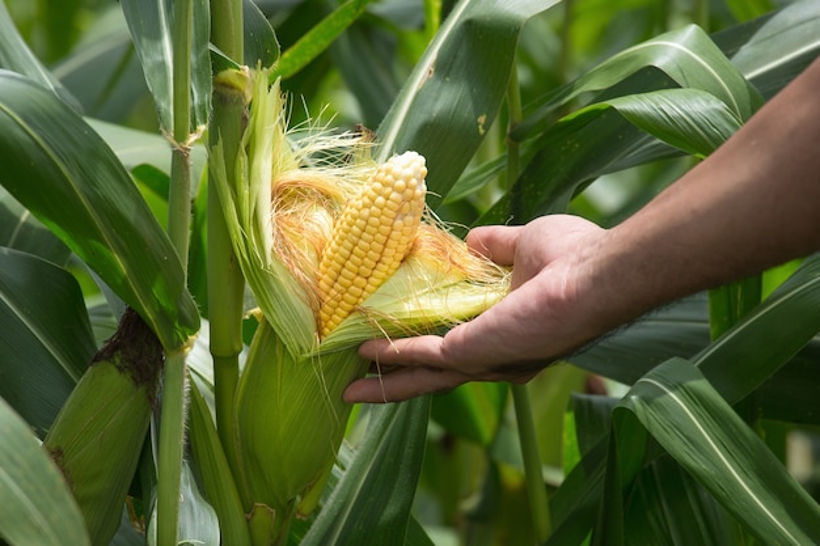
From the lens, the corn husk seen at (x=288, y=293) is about 1059mm away.
